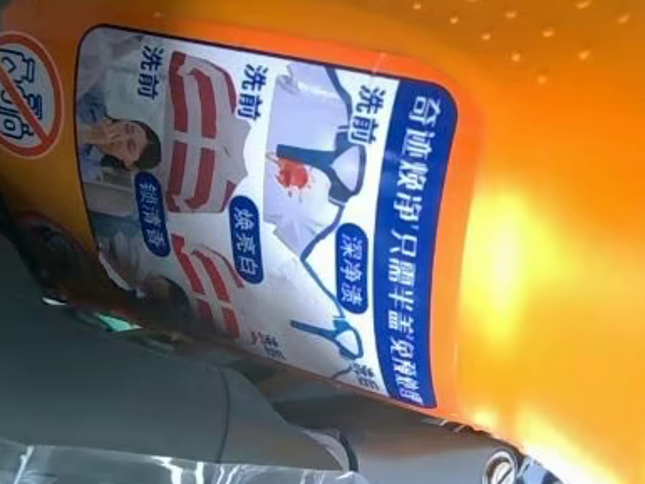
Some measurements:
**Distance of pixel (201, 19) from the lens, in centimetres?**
It's about 9.9 cm away.

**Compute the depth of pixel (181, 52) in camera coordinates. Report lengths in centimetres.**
It's about 10.1 cm away.

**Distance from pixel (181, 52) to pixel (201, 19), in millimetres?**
It's about 5 mm.

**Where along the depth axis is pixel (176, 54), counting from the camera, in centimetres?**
About 10.1 cm from the camera.

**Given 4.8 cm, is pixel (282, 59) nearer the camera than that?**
no

